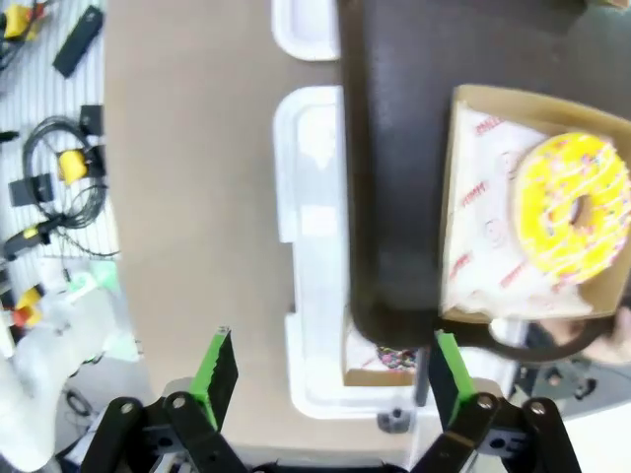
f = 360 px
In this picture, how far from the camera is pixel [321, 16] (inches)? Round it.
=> 14
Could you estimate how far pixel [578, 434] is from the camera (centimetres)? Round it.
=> 56
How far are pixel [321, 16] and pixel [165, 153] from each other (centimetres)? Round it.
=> 26
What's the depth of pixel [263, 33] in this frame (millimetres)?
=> 374
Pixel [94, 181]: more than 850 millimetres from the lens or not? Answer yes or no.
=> No
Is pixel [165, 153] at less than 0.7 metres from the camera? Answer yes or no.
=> Yes
